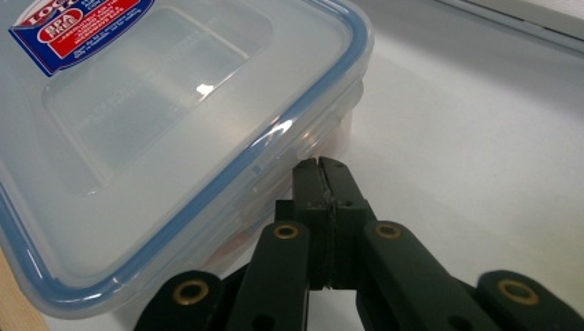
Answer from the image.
1. In this image, which is closer: the surface at (x=373, y=79) or the surface at (x=138, y=231)?
A: the surface at (x=138, y=231) B: the surface at (x=373, y=79)
A
2. Check which of the surface at (x=346, y=301) and the surface at (x=218, y=65) is farther from the camera.
A: the surface at (x=218, y=65) B: the surface at (x=346, y=301)
A
3. Could you work out the distance between the surface at (x=218, y=65) and the surface at (x=50, y=224)?
A: 12.6 cm B: 23.8 cm
A
